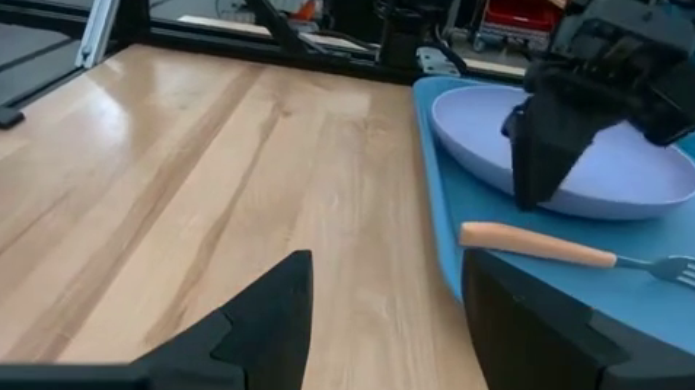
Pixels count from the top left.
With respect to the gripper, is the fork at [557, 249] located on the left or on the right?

right

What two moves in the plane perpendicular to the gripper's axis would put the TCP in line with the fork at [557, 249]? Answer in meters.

right 0.137 and down 0.096

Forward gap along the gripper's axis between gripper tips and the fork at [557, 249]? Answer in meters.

0.191

